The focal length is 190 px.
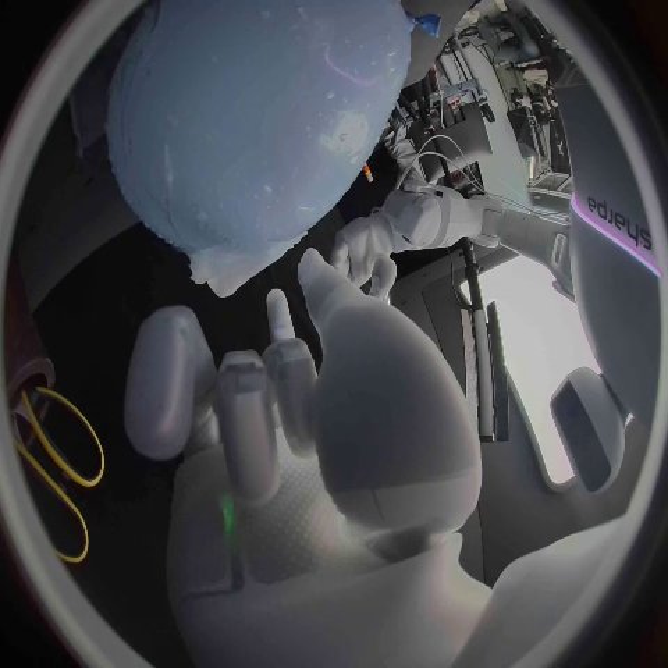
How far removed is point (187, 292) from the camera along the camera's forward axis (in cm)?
48.3

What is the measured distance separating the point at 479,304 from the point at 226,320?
35.43 inches

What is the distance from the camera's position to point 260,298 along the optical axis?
78.5 cm

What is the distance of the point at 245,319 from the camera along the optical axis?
689mm

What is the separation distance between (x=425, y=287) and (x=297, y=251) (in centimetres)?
205.1

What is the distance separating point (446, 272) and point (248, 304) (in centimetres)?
262.6

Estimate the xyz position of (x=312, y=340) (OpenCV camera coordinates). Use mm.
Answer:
(-95, 29, 1081)

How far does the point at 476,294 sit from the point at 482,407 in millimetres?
321

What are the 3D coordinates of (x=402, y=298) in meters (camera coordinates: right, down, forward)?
(1.111, -0.429, 2.669)

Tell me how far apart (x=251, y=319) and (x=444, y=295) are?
228.7cm

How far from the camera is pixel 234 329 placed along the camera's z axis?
63.2cm

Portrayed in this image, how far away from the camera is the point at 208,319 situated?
0.540 metres

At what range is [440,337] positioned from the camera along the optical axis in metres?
1.824

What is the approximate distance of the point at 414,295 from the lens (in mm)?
2526

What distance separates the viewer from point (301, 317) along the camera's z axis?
3.379 ft

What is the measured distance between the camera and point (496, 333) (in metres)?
0.462

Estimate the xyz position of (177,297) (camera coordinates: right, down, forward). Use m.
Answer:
(-0.453, -0.089, 0.449)
